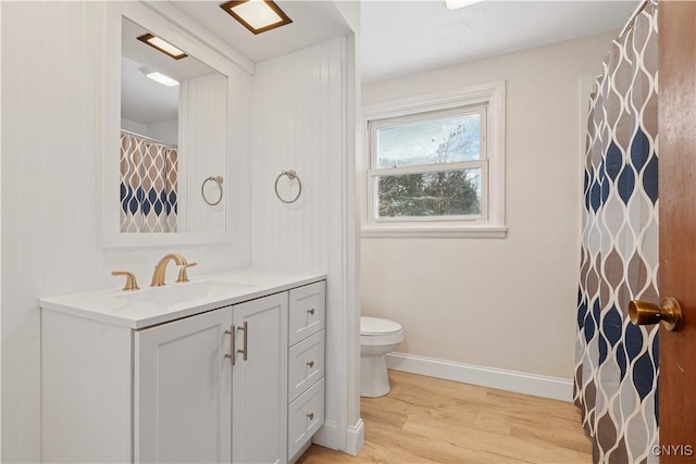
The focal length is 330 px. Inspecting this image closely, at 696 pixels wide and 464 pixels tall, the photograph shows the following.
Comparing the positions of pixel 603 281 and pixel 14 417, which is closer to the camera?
pixel 14 417

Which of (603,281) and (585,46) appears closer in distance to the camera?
(603,281)

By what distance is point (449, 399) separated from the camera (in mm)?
2203

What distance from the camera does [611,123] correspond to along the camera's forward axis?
1.61 m

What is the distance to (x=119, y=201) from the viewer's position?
1.31m

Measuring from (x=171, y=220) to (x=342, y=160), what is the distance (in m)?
0.87

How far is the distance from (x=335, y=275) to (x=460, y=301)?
1205 millimetres

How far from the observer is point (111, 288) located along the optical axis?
4.19 feet

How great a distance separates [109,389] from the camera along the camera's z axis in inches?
34.8

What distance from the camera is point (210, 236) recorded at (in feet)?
5.68

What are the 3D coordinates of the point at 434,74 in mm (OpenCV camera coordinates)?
(664, -1211, 2564)

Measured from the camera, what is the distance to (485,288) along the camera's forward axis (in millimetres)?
2396

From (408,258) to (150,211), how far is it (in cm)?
180

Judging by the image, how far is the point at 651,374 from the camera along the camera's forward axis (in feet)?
4.07

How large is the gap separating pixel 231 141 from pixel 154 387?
1.33m

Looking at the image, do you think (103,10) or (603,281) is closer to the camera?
(103,10)

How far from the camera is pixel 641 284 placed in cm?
130

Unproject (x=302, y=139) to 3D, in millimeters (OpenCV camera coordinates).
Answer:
(-244, -500, 1806)

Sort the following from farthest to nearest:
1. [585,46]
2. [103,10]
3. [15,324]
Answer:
[585,46], [103,10], [15,324]

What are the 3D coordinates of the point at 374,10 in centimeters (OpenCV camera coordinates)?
(15, -126, 190)

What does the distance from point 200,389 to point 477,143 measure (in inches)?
92.8

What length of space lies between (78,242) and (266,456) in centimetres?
106

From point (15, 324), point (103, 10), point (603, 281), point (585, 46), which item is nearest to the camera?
point (15, 324)
